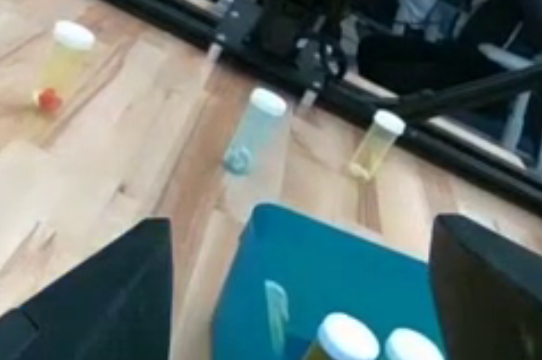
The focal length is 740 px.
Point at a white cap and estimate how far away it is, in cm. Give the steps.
Position in the image: (345, 340)
Edge pixels: (322, 324), (375, 359)
Size in pixels = sqrt((375 - 322)^2 + (359 - 324)^2) = 64 px
True size ≈ 2.8 cm
Distance from the camera = focal length * true size / size in pixels = 740 * 2.8 / 64 = 32.4 cm
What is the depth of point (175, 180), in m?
0.513
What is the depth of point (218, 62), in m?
0.768
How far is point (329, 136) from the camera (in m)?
0.728
